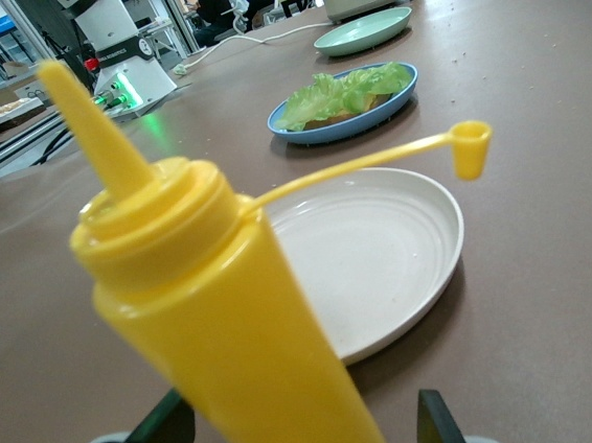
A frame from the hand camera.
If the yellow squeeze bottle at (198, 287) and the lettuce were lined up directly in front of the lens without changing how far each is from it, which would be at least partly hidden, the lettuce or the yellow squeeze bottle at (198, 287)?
The lettuce.
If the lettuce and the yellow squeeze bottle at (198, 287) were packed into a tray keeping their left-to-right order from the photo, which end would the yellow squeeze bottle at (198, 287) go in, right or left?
Left.
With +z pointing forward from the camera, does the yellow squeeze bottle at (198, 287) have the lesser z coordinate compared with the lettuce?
Yes.
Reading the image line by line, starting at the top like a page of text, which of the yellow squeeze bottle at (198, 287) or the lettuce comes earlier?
The lettuce.
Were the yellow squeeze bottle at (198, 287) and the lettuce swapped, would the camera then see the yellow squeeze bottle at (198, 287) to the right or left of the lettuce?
Right.
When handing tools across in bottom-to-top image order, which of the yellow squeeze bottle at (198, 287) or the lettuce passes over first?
The yellow squeeze bottle.
